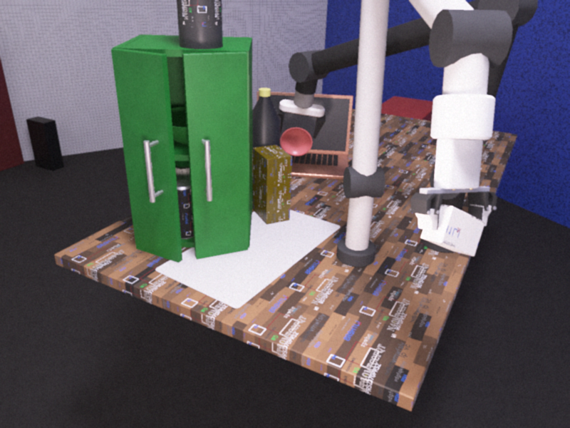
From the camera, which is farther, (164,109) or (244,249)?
(244,249)

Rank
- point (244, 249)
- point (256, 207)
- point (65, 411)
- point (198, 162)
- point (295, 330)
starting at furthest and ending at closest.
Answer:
point (65, 411), point (256, 207), point (244, 249), point (198, 162), point (295, 330)

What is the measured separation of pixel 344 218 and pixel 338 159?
0.432 m

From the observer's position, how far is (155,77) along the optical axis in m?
0.894

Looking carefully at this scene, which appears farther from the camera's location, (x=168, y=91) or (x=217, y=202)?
(x=217, y=202)

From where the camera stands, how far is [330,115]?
1.684 m

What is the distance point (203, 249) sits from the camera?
107.5 centimetres

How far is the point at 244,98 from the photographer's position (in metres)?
0.963

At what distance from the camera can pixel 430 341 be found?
86.3cm

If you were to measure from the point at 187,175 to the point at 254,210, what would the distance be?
0.687 ft

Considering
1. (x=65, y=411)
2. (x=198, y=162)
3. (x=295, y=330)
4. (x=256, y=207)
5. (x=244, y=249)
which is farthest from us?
(x=65, y=411)

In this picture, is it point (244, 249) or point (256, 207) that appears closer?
point (244, 249)

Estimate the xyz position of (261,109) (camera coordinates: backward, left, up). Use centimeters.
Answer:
(-125.9, 6.1, 27.4)

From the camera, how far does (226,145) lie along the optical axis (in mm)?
991

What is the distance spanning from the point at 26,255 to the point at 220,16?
2.057 meters

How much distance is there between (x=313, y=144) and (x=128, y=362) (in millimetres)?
1080

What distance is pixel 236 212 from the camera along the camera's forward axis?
1.069 m

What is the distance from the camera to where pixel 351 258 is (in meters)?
1.065

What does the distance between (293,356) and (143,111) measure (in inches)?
21.43

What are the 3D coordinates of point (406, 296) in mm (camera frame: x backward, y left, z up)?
(-983, -249, -169)

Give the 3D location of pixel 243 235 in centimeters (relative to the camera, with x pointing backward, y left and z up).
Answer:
(-110.0, 9.6, -4.8)

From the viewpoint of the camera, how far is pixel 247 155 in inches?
40.13

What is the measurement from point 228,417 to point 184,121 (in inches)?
39.95
